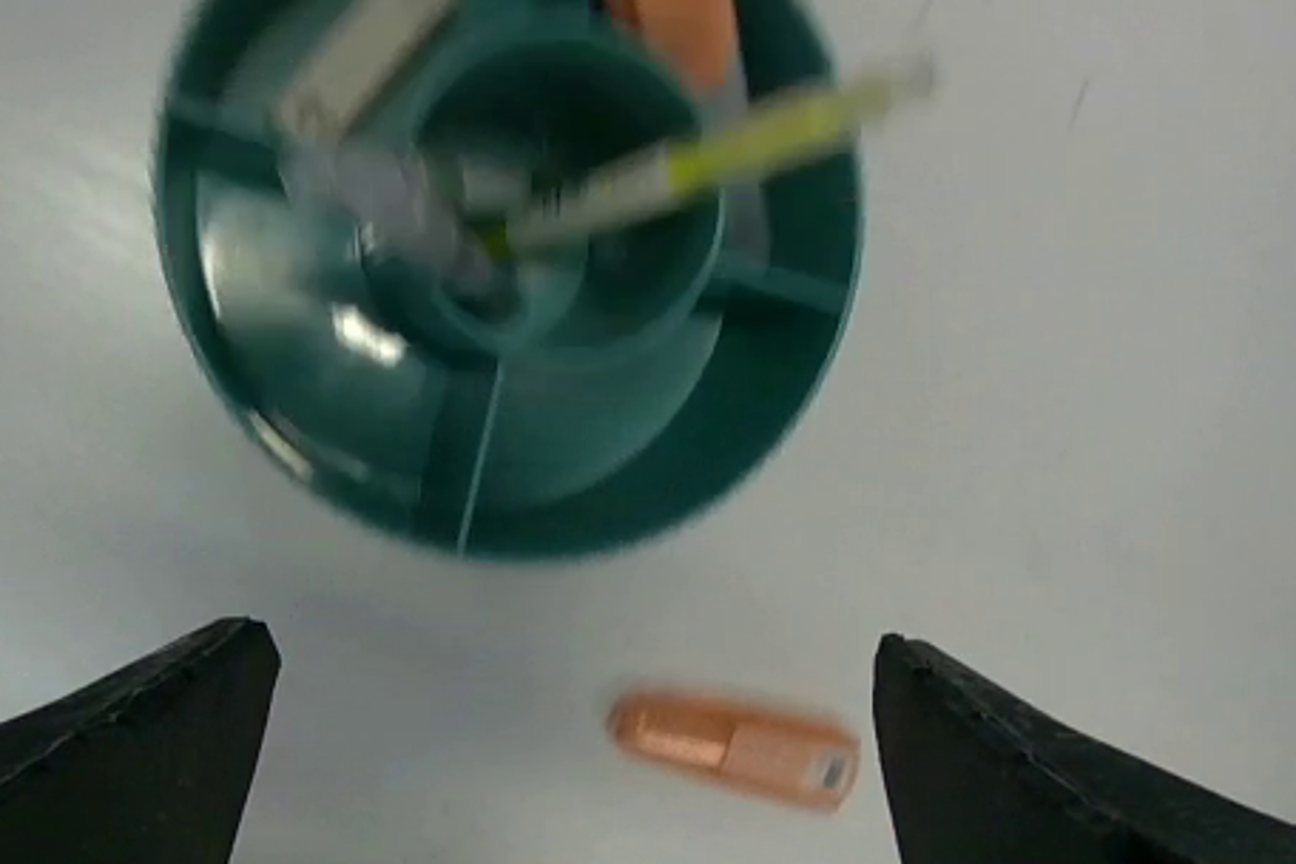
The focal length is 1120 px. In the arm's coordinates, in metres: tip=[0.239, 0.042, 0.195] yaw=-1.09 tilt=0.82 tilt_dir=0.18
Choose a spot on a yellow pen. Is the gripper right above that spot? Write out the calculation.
Yellow pen: at (703, 149)
Going straight down, the gripper lands at: (452, 560)
Error right in the image ≈ 0.041 m
Error up in the image ≈ 0.081 m
Image right, in the arm's axes = (cos(yaw), sin(yaw)) = (cos(-1.09), sin(-1.09)) = (0.462, -0.887)
Image up, in the arm's axes = (-sin(yaw), cos(yaw)) = (0.887, 0.462)
Move = error right * image right + error up * image up = 0.041 * (0.462, -0.887) + 0.081 * (0.887, 0.462) = (0.091, 0.001) m
New position = tip + move = (0.239, 0.042) + (0.091, 0.001) = (0.330, 0.043) m
Distance to move = sqrt(0.091^2 + 0.001^2) = 0.091 m
Lined up (within 0.02 m)? 0.091 >= 0.02, so no
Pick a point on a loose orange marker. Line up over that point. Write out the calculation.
Loose orange marker: at (731, 748)
Going straight down, the gripper lands at: (452, 560)
Error right in the image ≈ 0.103 m
Error up in the image ≈ -0.075 m
Image right, in the arm's axes = (cos(yaw), sin(yaw)) = (cos(-1.09), sin(-1.09)) = (0.462, -0.887)
Image up, in the arm's axes = (-sin(yaw), cos(yaw)) = (0.887, 0.462)
Move = error right * image right + error up * image up = 0.103 * (0.462, -0.887) + (-0.075) * (0.887, 0.462) = (-0.019, -0.126) m
New position = tip + move = (0.239, 0.042) + (-0.019, -0.126) = (0.220, -0.084) m
Distance to move = sqrt((-0.019)^2 + (-0.126)^2) = 0.127 m
Lined up already (within 0.02 m)? 0.127 >= 0.02, so no
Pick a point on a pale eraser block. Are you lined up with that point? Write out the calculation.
Pale eraser block: at (368, 35)
Going straight down, the gripper lands at: (452, 560)
Error right in the image ≈ -0.014 m
Error up in the image ≈ 0.117 m
Image right, in the arm's axes = (cos(yaw), sin(yaw)) = (cos(-1.09), sin(-1.09)) = (0.462, -0.887)
Image up, in the arm's axes = (-sin(yaw), cos(yaw)) = (0.887, 0.462)
Move = error right * image right + error up * image up = -0.014 * (0.462, -0.887) + 0.117 * (0.887, 0.462) = (0.097, 0.066) m
New position = tip + move = (0.239, 0.042) + (0.097, 0.066) = (0.336, 0.108) m
Distance to move = sqrt(0.097^2 + 0.066^2) = 0.117 m
Lined up (within 0.02 m)? 0.117 >= 0.02, so no
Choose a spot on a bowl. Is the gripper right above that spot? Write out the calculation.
Bowl: at (794, 356)
Going straight down, the gripper lands at: (452, 560)
Error right in the image ≈ 0.085 m
Error up in the image ≈ 0.046 m
Image right, in the arm's axes = (cos(yaw), sin(yaw)) = (cos(-1.09), sin(-1.09)) = (0.462, -0.887)
Image up, in the arm's axes = (-sin(yaw), cos(yaw)) = (0.887, 0.462)
Move = error right * image right + error up * image up = 0.085 * (0.462, -0.887) + 0.046 * (0.887, 0.462) = (0.080, -0.054) m
New position = tip + move = (0.239, 0.042) + (0.080, -0.054) = (0.319, -0.012) m
Distance to move = sqrt(0.080^2 + (-0.054)^2) = 0.097 m
Lined up (within 0.02 m)? 0.097 >= 0.02, so no
